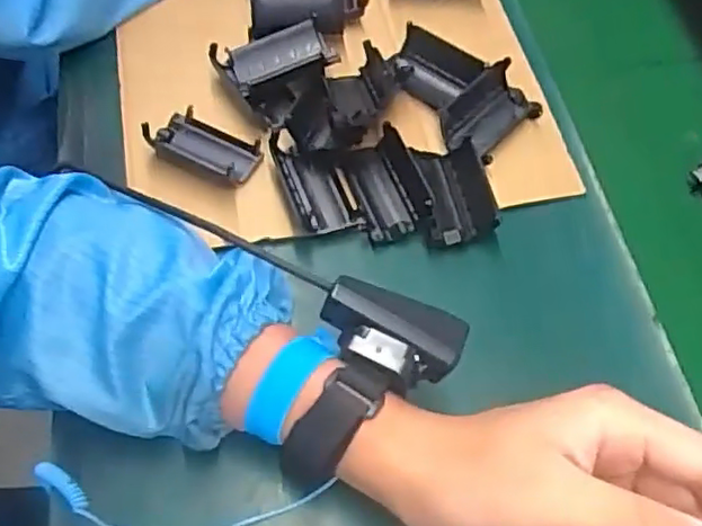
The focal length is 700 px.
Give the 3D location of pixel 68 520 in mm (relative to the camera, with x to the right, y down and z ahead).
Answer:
(-146, 133, 353)

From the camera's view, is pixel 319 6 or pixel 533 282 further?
pixel 319 6

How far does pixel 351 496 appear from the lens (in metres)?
0.38

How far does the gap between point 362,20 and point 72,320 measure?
0.33 m

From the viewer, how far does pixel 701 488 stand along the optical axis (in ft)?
0.98

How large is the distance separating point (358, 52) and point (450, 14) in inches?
3.21

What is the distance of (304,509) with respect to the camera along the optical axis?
1.214ft

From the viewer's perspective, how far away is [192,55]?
68.1 centimetres

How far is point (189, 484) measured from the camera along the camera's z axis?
0.38m

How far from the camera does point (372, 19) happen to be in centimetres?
55.2

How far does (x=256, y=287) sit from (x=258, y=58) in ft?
0.70

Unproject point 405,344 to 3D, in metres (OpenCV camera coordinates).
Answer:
(0.025, 0.038, 0.337)

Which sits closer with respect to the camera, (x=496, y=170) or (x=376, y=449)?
(x=376, y=449)

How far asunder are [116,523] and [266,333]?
13.0 centimetres

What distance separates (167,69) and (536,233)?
16.44 inches

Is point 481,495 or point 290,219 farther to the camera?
point 290,219

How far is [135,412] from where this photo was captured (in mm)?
348

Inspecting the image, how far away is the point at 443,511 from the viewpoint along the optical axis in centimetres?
29.6

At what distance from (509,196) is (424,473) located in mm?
232

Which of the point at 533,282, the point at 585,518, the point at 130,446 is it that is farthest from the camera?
the point at 533,282

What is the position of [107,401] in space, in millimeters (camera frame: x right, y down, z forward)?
(-122, 69, 345)

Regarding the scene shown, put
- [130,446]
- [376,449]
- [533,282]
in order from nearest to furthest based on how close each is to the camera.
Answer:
1. [376,449]
2. [130,446]
3. [533,282]

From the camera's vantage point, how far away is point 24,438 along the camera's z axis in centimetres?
112.7
